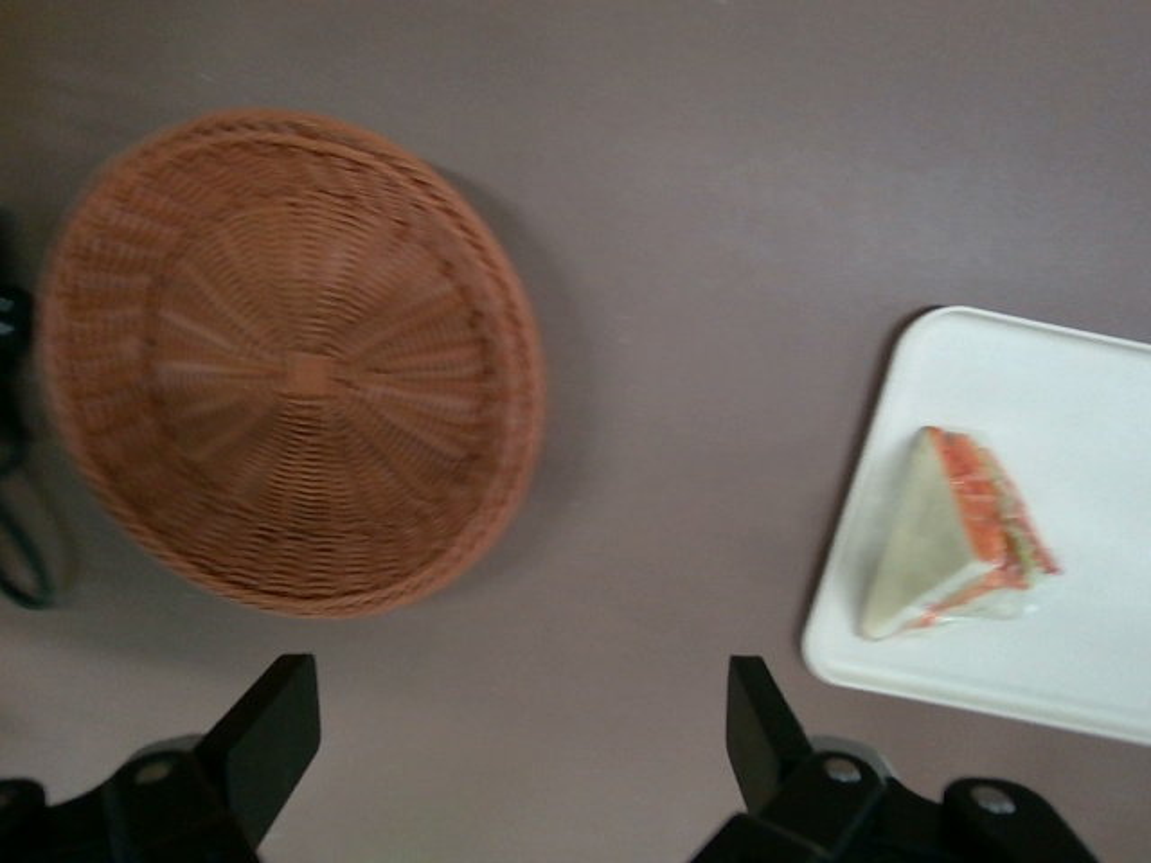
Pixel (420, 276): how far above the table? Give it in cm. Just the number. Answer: 1.5
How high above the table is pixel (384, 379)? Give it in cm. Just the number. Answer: 1.6
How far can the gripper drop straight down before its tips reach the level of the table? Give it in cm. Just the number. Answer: 29.9
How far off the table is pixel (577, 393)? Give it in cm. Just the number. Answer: 0.0
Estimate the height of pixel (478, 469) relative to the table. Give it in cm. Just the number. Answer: 2.8
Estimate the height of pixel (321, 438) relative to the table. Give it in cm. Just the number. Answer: 1.5
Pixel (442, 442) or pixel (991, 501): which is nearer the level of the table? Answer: pixel (442, 442)
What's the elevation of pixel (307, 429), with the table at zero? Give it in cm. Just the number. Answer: 1.5
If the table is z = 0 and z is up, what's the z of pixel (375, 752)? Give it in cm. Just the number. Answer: 0.0
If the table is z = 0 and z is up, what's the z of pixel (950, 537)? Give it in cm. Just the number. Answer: 7.4
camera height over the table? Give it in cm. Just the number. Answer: 44.2
